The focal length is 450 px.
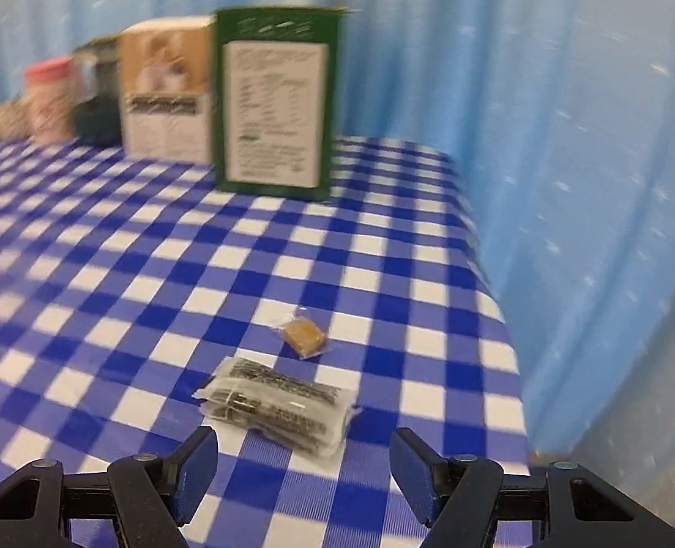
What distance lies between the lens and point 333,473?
0.233 meters

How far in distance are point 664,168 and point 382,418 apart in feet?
2.151

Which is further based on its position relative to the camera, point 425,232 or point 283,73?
point 425,232

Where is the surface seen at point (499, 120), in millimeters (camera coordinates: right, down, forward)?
(261, -251, 680)

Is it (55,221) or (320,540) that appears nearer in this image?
(320,540)

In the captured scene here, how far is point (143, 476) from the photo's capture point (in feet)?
0.256

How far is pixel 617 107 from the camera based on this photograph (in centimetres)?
57.3

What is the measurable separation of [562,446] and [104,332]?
3.512ft

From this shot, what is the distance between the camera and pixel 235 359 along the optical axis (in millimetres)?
274

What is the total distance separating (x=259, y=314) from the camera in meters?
0.335

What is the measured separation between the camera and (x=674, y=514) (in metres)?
0.726

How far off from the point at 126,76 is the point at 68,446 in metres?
0.487

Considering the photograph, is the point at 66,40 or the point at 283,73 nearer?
the point at 283,73

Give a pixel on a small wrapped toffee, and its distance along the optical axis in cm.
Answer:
(303, 334), 31.1 cm

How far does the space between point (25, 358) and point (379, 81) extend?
25.12 inches

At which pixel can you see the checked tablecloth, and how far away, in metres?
(73,333), 0.298 metres

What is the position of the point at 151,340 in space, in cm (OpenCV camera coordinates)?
(-13.0, 4.5, 30.1)

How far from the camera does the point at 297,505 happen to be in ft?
0.703

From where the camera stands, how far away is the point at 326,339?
32.0 centimetres
